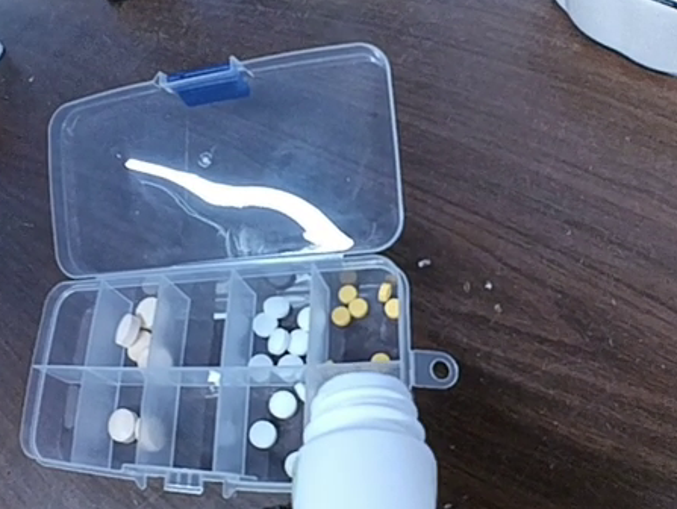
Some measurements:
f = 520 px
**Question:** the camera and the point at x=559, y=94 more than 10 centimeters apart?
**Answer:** Yes.

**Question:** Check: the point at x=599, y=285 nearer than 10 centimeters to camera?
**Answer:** No.

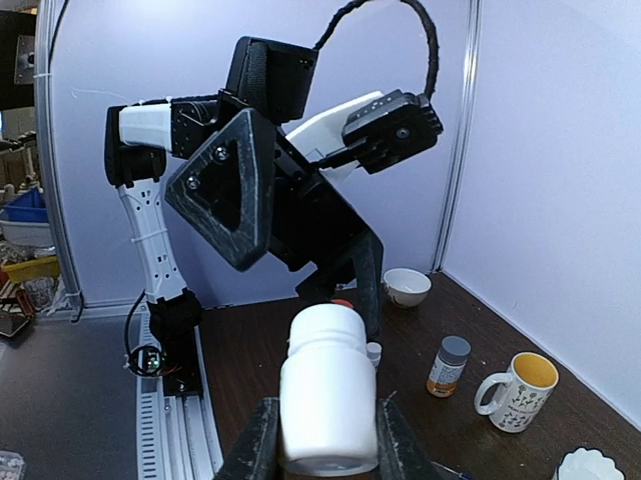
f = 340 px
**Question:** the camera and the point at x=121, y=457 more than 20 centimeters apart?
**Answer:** Yes.

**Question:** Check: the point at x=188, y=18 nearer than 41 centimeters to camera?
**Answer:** No.

